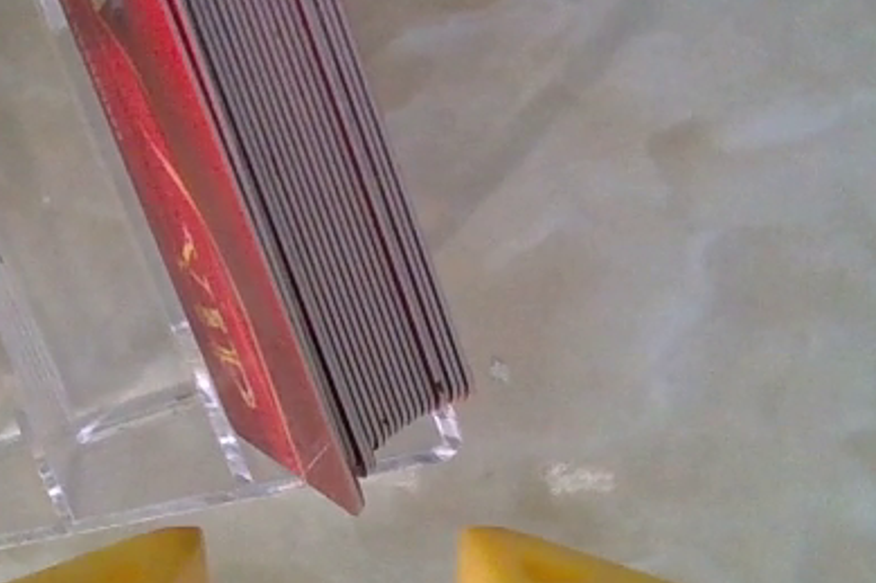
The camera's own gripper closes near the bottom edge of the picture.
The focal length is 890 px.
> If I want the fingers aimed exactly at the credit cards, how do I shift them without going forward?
left: 0.01 meters; up: 0.04 meters
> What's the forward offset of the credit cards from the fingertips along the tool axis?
0.03 meters
